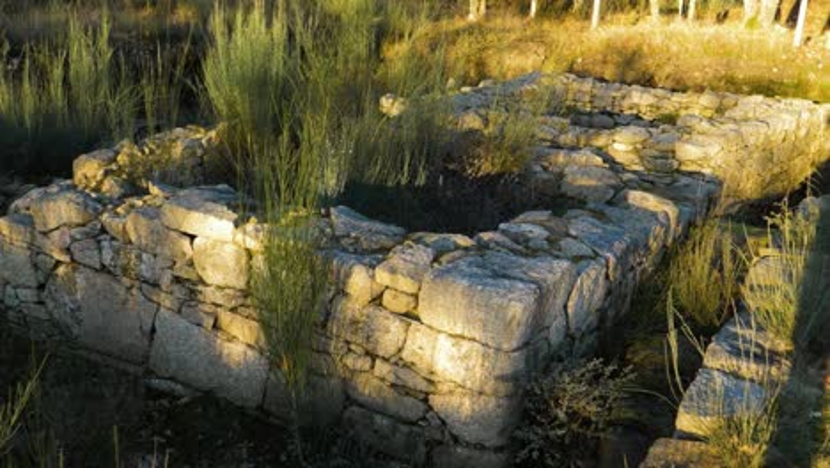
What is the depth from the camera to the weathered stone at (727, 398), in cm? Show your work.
Edge pixels: (680, 402), (766, 402)
Real size parallel to the image plane ≈ 31.1 cm
Size in pixels = 766 - 680 = 86 px
Focal length ≈ 760 px
Depth = focal length * real size / size in pixels = 760 * 31.1 / 86 = 274.8 cm
